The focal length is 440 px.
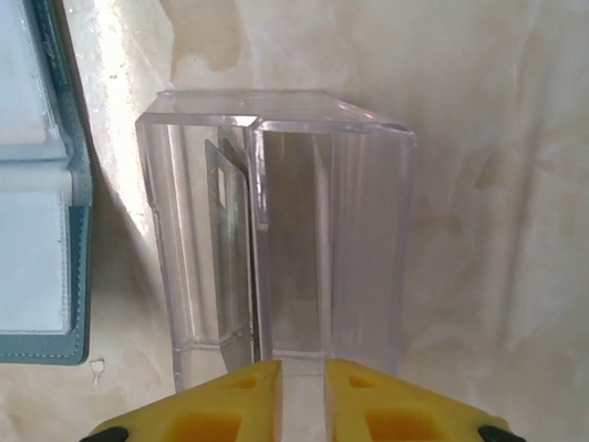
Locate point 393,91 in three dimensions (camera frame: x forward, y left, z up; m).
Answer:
(0.140, -0.032, 0.042)

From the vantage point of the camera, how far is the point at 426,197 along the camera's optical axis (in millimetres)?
151

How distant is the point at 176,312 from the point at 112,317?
1.21 inches

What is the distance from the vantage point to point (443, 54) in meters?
0.13

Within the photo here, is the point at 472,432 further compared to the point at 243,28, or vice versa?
the point at 243,28

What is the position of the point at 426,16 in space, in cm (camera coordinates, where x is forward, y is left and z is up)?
(13.1, -4.0, 6.3)

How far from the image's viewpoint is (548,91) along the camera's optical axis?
0.436 ft

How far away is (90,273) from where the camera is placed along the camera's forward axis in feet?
0.54

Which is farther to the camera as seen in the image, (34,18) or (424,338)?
(424,338)

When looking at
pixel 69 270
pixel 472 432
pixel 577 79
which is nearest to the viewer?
pixel 472 432

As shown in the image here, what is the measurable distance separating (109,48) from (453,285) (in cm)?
14.9

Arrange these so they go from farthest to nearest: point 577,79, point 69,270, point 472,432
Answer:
1. point 69,270
2. point 577,79
3. point 472,432

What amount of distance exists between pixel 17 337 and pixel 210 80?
12.2 centimetres

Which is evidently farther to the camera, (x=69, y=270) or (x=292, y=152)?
(x=69, y=270)

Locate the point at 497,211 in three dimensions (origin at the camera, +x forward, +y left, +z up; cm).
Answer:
(14.9, -7.0, 0.3)

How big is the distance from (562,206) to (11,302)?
20.1cm

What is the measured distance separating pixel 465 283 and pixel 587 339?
52mm

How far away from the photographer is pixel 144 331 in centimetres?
19.0

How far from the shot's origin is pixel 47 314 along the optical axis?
164 millimetres

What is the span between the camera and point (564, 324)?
0.525ft

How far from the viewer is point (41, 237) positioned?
156 millimetres

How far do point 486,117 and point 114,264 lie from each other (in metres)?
0.15

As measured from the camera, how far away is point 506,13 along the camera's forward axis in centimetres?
12.7
